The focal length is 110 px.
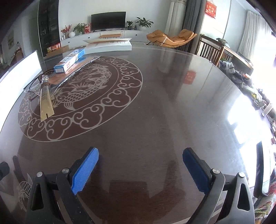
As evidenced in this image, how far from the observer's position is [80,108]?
16.2 centimetres

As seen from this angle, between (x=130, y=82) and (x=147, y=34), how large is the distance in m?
2.146

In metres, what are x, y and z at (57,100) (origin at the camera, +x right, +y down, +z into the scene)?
(-0.170, -0.037, 0.168)

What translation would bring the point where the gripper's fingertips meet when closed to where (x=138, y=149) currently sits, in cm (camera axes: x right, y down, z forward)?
(-0.2, 0.3, 0.0)

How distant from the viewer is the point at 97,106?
0.168 meters

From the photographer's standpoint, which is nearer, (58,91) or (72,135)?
(72,135)

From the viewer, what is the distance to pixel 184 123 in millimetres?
163

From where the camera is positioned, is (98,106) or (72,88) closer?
(98,106)

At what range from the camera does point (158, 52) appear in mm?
390

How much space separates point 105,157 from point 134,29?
3.056 m

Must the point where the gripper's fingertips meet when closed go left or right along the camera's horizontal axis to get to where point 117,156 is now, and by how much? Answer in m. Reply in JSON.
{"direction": "left", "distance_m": 0.028}

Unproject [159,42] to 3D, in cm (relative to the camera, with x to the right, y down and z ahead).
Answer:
(35.9, -136.1, 151.5)

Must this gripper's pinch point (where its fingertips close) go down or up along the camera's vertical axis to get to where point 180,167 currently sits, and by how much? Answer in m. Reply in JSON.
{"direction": "down", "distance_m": 0.026}

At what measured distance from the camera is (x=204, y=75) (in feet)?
1.010

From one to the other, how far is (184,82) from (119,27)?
293.8 cm

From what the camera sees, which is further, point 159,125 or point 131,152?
point 159,125

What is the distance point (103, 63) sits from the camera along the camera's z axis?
0.903ft

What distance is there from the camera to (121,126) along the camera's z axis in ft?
0.489

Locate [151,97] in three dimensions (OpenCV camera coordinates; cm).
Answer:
(2.1, -3.7, 19.2)

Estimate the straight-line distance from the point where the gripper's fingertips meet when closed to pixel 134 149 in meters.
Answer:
0.008

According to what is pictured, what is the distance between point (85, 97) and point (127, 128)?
4.14 inches

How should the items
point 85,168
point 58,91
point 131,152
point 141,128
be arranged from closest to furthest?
1. point 85,168
2. point 131,152
3. point 141,128
4. point 58,91

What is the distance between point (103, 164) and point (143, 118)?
0.086 metres

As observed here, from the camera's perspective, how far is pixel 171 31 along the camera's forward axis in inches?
74.17

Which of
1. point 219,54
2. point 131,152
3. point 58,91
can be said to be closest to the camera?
point 131,152

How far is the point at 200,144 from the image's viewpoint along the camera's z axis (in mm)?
140

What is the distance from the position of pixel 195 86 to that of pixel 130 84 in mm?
172
